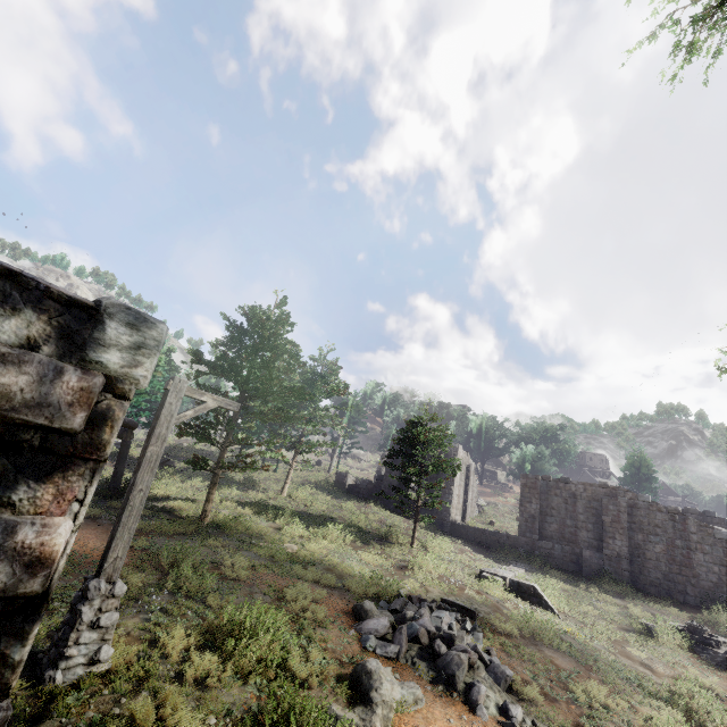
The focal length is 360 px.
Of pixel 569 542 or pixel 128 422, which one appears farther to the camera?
pixel 569 542

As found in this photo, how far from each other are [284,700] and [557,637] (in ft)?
35.4

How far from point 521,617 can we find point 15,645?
16.4m

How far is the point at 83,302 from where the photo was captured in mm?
2244

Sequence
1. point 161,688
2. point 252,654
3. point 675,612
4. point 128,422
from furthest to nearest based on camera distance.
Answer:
point 675,612, point 128,422, point 252,654, point 161,688

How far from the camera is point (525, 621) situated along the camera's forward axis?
13.4 metres

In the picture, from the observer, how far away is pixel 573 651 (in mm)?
12109

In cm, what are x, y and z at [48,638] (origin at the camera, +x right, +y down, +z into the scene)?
(-566, 494, 652)

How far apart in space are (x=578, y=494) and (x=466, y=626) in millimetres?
18306

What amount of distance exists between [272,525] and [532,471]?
1808 inches

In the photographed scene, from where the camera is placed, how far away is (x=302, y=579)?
451 inches

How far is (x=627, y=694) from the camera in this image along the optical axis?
33.4ft

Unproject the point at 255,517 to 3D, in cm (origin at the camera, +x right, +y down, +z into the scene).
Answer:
(-516, 732, 1730)

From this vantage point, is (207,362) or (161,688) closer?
(161,688)

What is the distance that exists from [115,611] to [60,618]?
2.31 meters

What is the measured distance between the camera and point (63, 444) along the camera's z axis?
2.13 m

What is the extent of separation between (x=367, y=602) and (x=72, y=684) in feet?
22.0

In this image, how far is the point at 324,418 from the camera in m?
26.9

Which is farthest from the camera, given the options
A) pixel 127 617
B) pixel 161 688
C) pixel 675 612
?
pixel 675 612

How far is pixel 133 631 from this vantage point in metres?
6.93

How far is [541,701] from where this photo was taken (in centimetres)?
876

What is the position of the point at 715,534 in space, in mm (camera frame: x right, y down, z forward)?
(20281, 9862, 20969)

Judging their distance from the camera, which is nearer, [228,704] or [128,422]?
[228,704]
